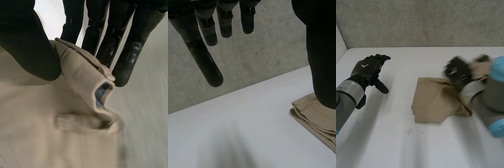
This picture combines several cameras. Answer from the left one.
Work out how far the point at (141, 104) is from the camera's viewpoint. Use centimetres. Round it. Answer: 58 cm
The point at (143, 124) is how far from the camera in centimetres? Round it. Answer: 56 cm
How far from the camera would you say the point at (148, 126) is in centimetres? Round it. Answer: 56 cm
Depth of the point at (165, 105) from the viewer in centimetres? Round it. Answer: 55 cm
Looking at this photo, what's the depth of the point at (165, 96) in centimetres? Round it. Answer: 55 cm
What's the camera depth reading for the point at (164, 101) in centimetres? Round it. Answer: 55 cm
